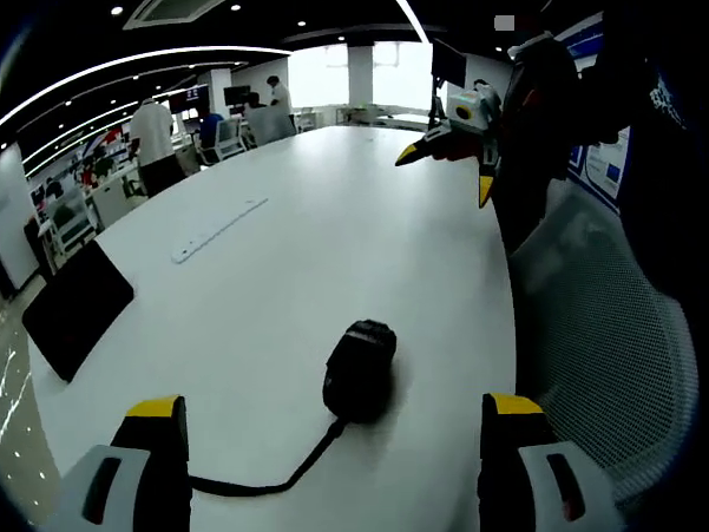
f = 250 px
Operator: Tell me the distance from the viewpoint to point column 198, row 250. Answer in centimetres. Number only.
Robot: 43.6
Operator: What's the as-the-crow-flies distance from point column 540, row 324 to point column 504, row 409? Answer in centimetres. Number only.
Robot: 29.3
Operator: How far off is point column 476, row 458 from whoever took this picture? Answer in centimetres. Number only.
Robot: 16.9
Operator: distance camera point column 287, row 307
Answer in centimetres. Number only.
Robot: 32.6
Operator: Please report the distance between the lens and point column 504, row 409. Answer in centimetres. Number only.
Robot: 7.5
